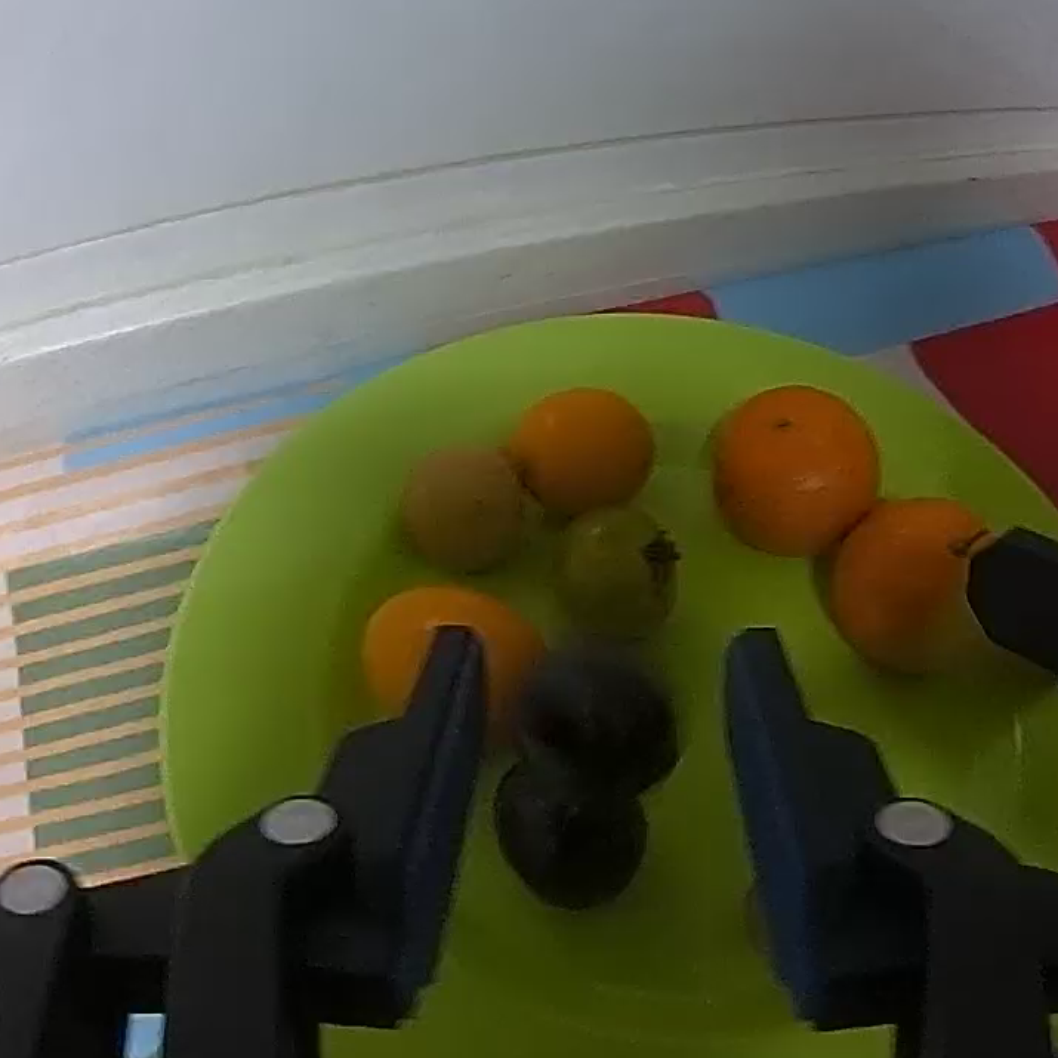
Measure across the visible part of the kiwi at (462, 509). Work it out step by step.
True size ~ 3.0 cm
Edge pixels: (400, 509), (534, 509)
Size in pixels = 534 - 400 = 134 px
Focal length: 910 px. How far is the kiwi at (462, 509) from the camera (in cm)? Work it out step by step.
Depth = focal length * true size / size in pixels = 910 * 3.0 / 134 = 20.4 cm
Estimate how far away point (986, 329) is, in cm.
29.8
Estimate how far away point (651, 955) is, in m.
0.151
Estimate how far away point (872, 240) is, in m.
0.298
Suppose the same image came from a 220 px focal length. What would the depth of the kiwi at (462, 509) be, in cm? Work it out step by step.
Depth = focal length * true size / size in pixels = 220 * 3.0 / 134 = 4.9 cm
